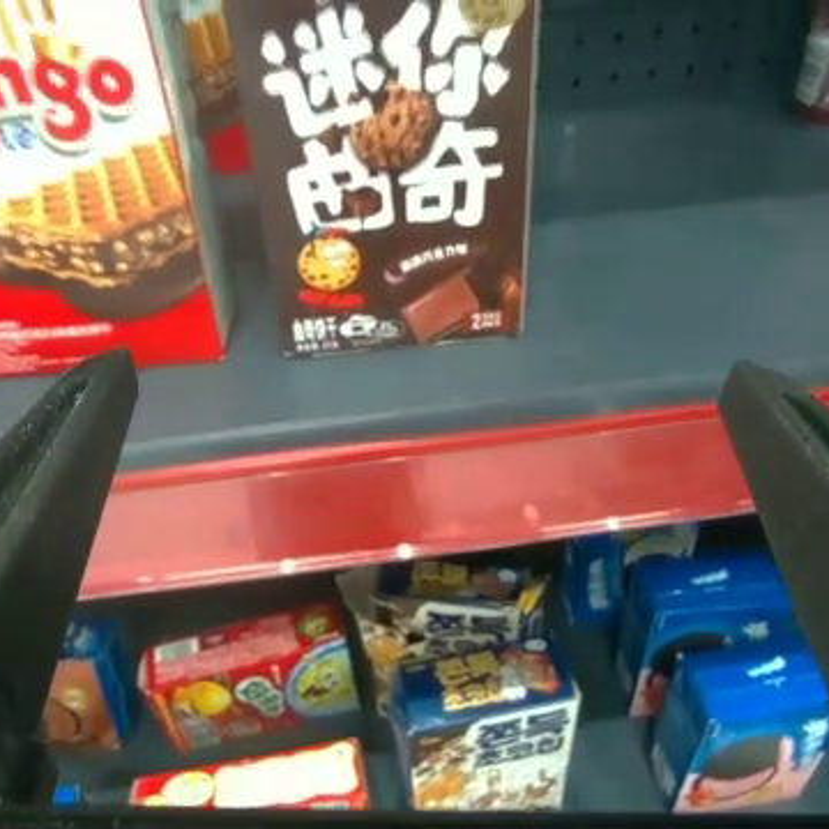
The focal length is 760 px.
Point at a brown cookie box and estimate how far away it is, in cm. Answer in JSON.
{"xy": [374, 173], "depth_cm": 24.4}
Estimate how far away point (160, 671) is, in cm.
53.3
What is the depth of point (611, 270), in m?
0.332
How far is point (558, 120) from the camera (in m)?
0.480
